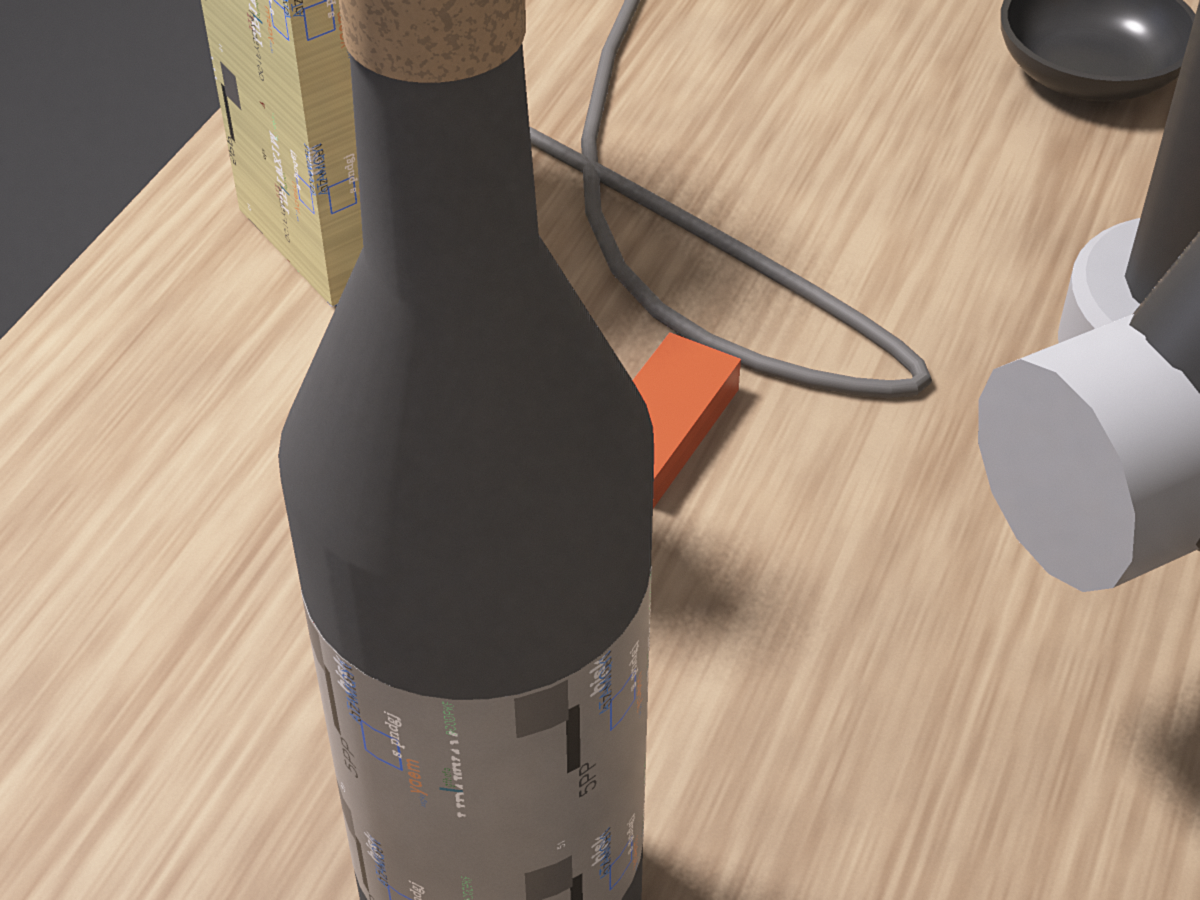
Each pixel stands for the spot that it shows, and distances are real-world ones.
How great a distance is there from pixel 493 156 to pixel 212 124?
1.560 ft

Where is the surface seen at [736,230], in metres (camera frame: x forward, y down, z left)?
(0.707, -0.084, -0.052)

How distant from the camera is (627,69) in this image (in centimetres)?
77.9

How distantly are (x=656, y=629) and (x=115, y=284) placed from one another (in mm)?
255

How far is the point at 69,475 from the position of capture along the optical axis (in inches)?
24.41

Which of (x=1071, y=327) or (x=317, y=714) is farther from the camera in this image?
(x=1071, y=327)

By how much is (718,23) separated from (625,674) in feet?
1.54

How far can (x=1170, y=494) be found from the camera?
0.45m

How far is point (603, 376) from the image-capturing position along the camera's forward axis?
0.35 meters

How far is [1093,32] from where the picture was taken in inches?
31.10

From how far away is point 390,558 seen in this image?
348mm

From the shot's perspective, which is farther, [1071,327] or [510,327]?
[1071,327]

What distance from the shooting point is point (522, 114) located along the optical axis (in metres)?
0.31

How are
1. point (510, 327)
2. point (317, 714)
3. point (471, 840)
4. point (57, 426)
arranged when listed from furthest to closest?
point (57, 426), point (317, 714), point (471, 840), point (510, 327)

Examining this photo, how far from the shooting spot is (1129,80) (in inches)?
28.85

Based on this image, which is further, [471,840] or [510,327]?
[471,840]

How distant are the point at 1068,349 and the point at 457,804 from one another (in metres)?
0.19

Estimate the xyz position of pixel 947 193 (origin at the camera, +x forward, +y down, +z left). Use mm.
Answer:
(722, -100, -136)

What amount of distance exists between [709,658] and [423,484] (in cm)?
24.4

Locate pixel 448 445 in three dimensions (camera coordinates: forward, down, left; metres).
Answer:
(0.336, -0.001, 0.028)

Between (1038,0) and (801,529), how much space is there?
1.016 ft

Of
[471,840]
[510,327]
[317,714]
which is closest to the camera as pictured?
[510,327]

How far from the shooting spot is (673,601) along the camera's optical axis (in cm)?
58.3
